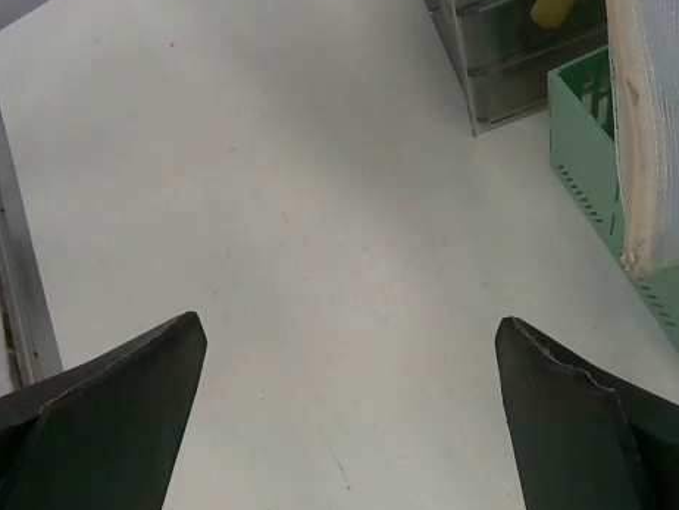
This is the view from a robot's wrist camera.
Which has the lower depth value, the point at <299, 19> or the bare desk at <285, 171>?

The bare desk at <285, 171>

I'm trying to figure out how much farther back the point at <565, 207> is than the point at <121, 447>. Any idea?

0.285 m

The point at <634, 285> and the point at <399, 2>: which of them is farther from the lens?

The point at <399, 2>

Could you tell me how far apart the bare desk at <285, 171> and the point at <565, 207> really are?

0.228 m

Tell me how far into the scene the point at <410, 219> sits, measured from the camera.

0.425 m

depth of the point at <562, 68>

0.337 m

